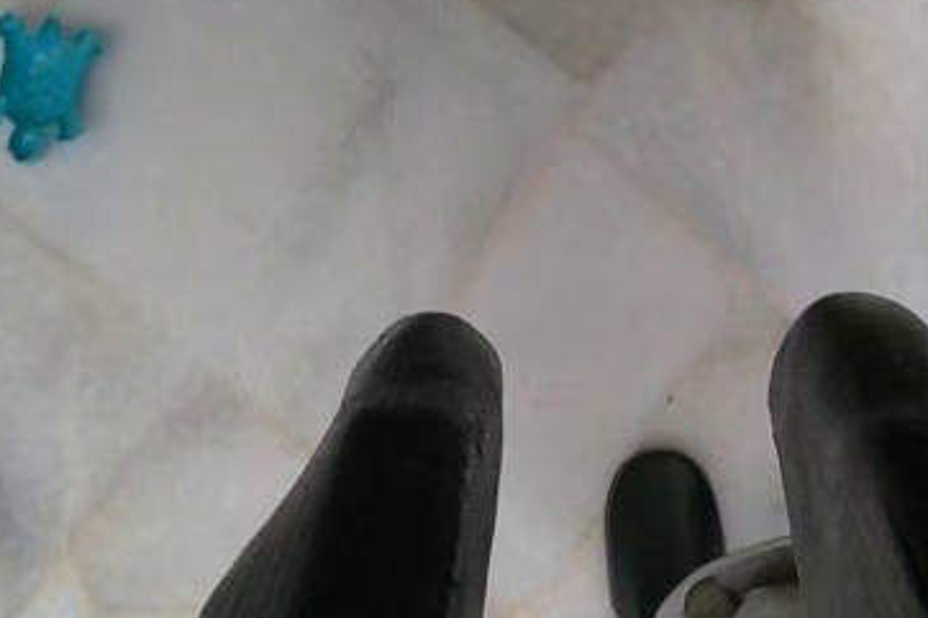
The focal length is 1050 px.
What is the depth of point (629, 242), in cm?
62.9
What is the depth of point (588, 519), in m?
0.621
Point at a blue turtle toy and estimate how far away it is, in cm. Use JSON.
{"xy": [44, 85], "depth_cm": 62.1}
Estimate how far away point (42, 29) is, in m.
0.623
